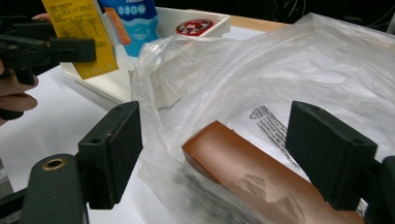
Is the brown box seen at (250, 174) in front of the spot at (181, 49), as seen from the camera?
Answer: yes
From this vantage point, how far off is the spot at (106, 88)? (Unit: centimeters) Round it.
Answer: approx. 41 cm
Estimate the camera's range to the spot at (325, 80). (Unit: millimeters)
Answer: approx. 274 mm
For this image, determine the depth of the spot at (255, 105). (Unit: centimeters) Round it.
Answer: approx. 31 cm
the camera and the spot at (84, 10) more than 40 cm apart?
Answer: no
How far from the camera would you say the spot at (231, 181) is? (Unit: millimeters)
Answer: approx. 178 mm
